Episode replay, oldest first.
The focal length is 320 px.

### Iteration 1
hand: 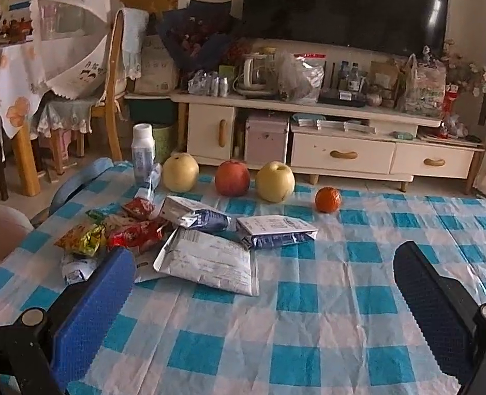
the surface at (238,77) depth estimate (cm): 162
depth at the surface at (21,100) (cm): 119

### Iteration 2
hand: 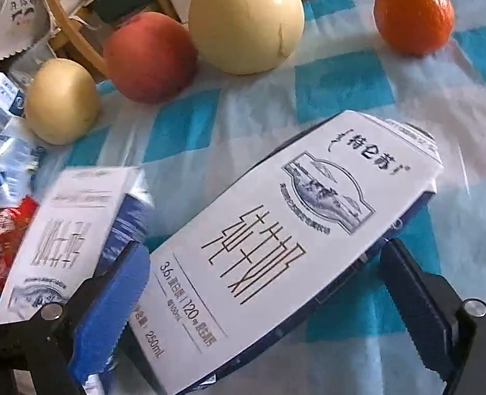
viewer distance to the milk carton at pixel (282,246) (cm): 11
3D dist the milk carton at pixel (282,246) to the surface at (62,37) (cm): 136
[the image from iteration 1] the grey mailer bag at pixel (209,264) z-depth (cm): 42
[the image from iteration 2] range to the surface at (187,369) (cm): 10
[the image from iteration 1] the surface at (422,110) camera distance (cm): 146
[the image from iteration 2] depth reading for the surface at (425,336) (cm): 7
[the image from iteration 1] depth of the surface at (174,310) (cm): 39
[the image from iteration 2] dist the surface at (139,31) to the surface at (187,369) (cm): 21
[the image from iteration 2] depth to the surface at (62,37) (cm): 103
